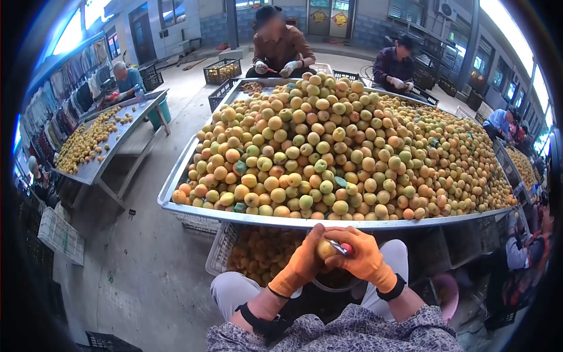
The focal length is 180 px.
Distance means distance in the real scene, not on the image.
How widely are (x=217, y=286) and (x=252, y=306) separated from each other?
0.370 feet

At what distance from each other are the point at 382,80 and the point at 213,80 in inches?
76.70

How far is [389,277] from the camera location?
26.2 cm

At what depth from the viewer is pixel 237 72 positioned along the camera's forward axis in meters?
2.109

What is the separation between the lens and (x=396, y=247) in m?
0.438

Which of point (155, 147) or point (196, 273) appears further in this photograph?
point (155, 147)

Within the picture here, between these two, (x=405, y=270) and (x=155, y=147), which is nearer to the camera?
(x=405, y=270)

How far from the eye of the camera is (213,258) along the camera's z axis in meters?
0.580

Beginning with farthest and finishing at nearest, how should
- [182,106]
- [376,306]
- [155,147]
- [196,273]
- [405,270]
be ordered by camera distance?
[182,106]
[155,147]
[196,273]
[405,270]
[376,306]

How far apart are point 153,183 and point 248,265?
113.1 centimetres

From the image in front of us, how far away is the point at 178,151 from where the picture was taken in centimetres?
128.5

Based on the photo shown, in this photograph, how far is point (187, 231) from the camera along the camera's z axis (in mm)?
910

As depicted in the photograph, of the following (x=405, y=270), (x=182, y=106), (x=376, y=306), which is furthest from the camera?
(x=182, y=106)

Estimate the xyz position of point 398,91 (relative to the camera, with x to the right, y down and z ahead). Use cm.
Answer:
(96.7, -74.2, 124.4)

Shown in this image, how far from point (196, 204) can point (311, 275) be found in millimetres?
426

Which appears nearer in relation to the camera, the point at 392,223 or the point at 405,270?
the point at 405,270

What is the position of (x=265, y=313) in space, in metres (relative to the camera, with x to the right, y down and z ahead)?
(-0.043, 0.257, 0.262)

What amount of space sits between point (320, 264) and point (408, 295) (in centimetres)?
20.5

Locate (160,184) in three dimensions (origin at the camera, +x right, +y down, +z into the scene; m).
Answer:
(-1.074, 0.074, 1.230)

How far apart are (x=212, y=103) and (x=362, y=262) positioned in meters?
1.442

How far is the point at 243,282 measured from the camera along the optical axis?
35.4cm

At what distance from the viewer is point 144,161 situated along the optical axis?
118.3 centimetres

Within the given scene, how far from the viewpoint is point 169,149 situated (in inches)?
50.62
